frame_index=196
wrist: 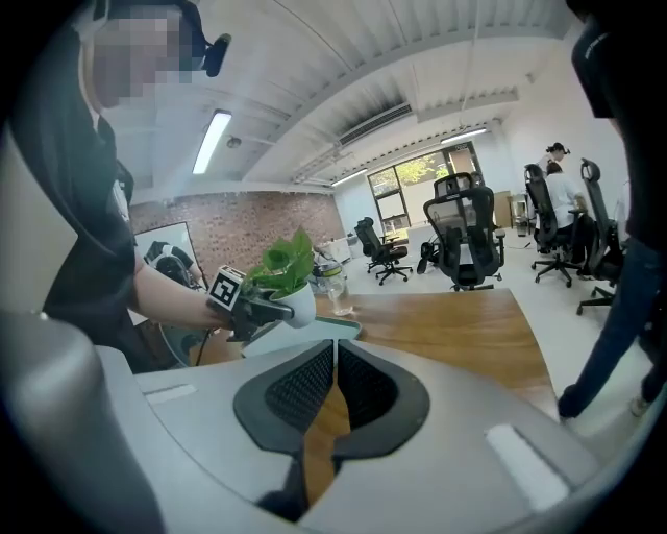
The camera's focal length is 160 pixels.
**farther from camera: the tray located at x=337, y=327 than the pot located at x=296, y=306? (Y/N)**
Y

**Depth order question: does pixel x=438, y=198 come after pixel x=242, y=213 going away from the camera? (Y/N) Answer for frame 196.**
N

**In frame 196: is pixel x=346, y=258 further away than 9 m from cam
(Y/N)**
N

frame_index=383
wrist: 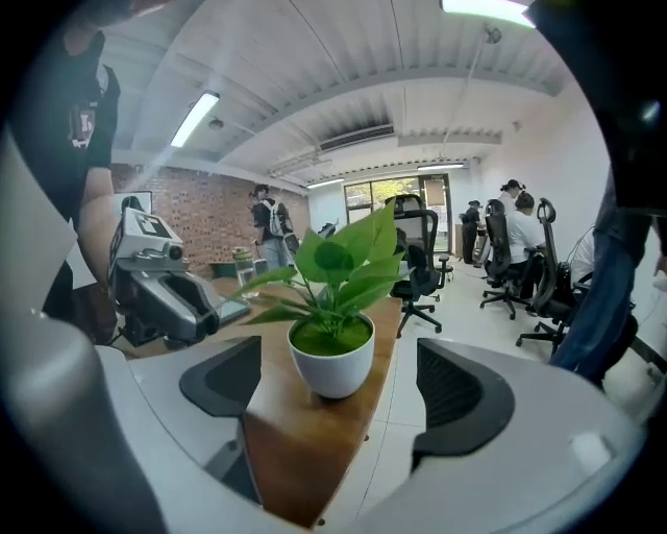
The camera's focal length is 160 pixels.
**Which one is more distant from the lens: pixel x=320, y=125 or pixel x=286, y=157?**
pixel x=286, y=157

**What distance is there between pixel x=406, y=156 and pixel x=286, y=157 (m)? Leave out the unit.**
3.15

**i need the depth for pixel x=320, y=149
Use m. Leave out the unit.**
2.64

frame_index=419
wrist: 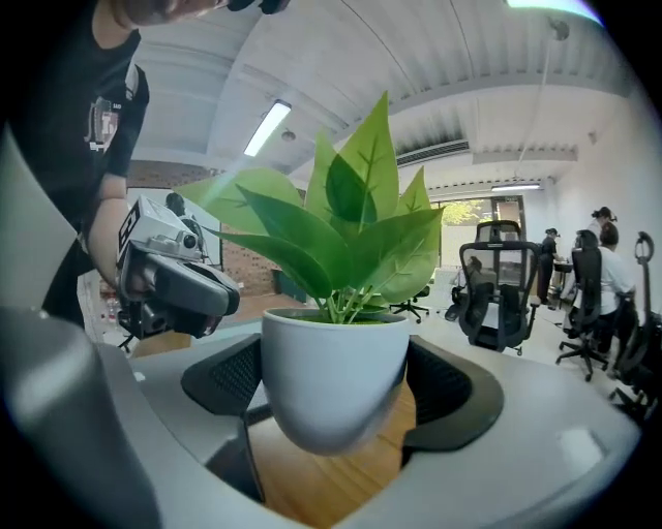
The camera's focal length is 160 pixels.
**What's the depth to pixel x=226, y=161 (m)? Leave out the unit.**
2.20

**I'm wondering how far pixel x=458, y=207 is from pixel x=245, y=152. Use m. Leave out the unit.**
5.34

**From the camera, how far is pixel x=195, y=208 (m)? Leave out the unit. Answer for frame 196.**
2.06

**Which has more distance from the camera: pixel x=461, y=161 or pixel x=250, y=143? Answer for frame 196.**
pixel x=461, y=161

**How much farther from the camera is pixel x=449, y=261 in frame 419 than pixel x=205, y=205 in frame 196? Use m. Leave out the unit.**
1.79

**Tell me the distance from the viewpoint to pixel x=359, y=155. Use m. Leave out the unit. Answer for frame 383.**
2.92

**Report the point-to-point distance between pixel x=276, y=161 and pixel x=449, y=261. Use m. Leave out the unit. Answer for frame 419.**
5.23

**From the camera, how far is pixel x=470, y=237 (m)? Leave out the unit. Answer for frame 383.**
3.00

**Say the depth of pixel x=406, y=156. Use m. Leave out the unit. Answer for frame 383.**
3.58

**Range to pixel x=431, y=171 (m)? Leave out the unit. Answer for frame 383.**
3.99

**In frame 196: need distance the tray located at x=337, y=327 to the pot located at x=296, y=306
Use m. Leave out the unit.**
0.16

